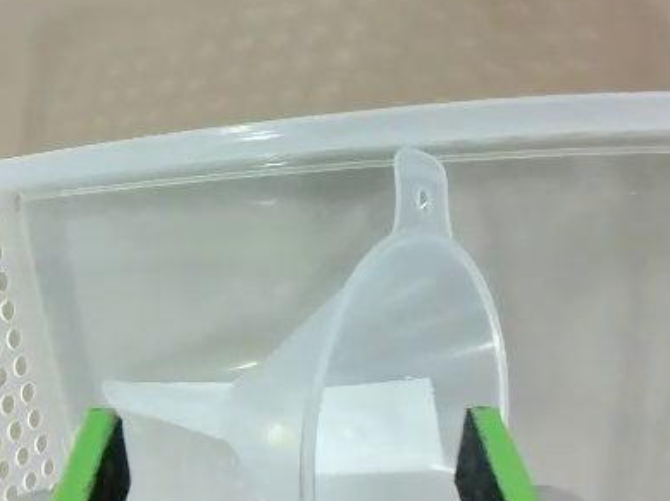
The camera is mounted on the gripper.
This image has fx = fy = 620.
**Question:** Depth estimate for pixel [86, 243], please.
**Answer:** roughly 9 in

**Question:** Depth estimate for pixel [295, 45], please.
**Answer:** roughly 7 in

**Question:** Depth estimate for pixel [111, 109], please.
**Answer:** roughly 8 in

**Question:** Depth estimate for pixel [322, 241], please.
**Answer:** roughly 8 in

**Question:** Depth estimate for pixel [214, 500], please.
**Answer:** roughly 9 in

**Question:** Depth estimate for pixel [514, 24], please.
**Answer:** roughly 7 in

